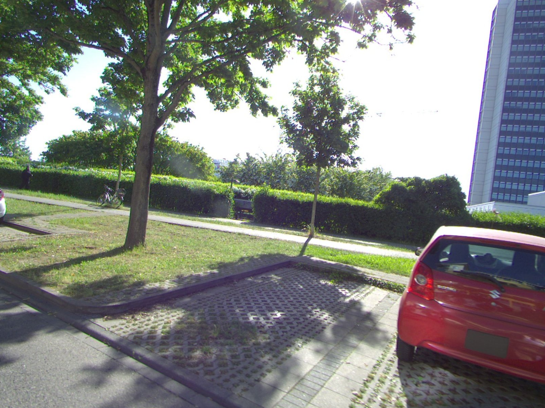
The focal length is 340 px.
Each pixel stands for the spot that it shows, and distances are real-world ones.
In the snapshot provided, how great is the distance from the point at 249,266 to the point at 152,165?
3205 mm

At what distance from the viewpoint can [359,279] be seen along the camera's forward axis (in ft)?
23.4

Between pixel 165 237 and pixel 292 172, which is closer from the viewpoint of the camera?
pixel 165 237

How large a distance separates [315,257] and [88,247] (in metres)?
5.50

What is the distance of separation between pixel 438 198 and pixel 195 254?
12.5 metres

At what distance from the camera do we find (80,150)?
129 feet

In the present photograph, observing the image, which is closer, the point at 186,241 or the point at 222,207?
the point at 186,241

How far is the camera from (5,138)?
766 inches

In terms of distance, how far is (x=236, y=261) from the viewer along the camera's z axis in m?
7.39

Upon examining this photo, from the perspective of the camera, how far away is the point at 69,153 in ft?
130

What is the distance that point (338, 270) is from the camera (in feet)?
24.5

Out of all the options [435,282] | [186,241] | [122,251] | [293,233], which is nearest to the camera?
[435,282]

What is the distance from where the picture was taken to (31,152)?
168ft

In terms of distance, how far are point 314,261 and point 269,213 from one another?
31.0 ft

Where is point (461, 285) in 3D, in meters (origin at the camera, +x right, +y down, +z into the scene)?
(1.77, 0.74, 3.19)

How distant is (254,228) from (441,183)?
933 cm

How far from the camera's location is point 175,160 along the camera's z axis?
40565 mm

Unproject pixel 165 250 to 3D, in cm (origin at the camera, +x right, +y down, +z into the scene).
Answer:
(-253, 105, 779)

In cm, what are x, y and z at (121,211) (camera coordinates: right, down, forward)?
(-687, 32, 1502)

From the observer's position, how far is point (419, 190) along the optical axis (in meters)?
16.4

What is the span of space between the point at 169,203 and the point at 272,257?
42.1ft

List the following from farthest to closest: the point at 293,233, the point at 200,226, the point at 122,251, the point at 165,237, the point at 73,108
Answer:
1. the point at 73,108
2. the point at 293,233
3. the point at 200,226
4. the point at 165,237
5. the point at 122,251

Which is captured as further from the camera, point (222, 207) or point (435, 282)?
point (222, 207)
